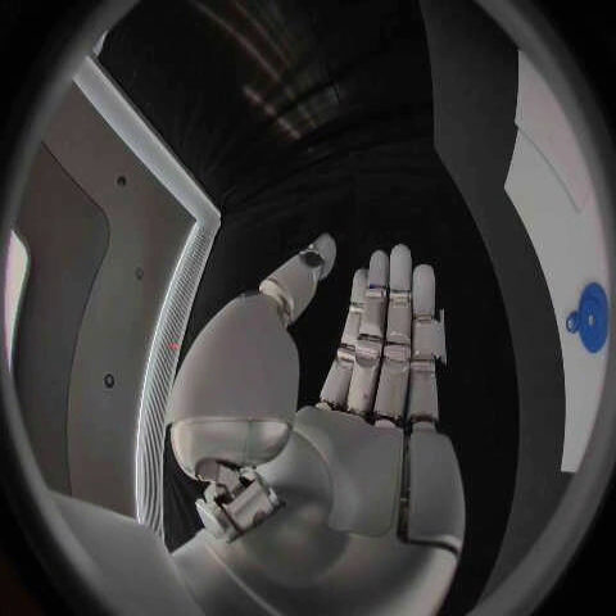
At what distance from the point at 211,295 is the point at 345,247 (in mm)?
1026

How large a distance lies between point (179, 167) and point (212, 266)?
2.659 ft

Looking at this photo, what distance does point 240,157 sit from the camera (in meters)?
1.078

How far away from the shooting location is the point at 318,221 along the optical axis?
2.959 feet

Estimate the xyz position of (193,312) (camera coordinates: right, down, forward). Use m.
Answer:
(-1.002, 0.023, 1.307)

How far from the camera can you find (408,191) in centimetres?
69.8

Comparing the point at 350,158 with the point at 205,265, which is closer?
the point at 350,158

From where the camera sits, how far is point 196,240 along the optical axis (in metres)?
1.349

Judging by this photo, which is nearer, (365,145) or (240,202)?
(365,145)

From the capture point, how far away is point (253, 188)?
1313 mm

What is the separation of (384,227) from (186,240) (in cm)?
155.7

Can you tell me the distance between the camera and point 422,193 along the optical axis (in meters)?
0.660

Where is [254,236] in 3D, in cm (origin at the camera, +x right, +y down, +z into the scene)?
(-38.9, -40.0, 114.7)

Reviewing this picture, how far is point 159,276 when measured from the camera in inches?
43.82

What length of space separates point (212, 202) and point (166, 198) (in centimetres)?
46.1

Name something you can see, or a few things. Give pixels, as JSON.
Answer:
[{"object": "knob", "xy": [589, 315]}]

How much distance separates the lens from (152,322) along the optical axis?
3.526 ft
